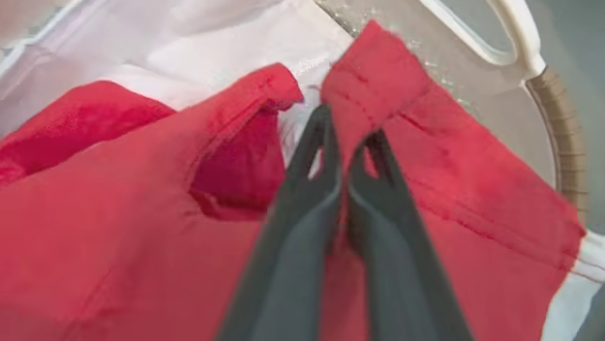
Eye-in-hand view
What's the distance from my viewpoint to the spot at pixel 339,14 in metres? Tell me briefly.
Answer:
The spot at pixel 339,14 sits about 0.246 metres away.
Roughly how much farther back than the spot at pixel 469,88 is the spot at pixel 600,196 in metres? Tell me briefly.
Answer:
The gap is 0.162 metres.
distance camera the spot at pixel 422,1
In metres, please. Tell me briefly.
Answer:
Roughly 0.189 metres from the viewpoint.
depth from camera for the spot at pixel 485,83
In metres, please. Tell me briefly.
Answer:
Around 0.203 metres.
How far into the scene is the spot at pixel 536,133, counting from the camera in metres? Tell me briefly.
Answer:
That's 0.196 metres.
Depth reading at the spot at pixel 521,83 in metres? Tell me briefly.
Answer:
0.188 metres, roughly.
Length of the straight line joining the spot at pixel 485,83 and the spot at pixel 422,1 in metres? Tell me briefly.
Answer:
approx 0.048 metres
